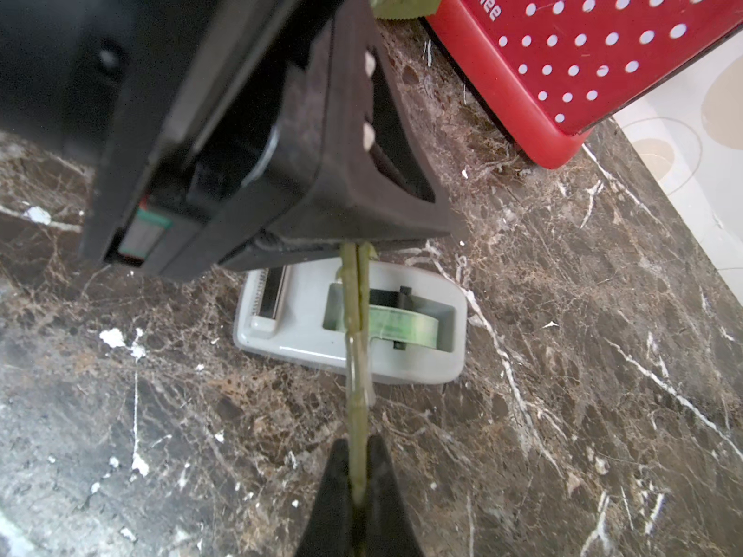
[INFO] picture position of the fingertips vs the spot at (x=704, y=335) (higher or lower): lower
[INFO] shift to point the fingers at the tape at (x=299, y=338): 2.7 cm left, 0.3 cm up
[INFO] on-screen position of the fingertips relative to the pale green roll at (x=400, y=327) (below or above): below
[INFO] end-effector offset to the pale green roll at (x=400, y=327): 1.8 cm right, 0.6 cm up, 5.5 cm forward
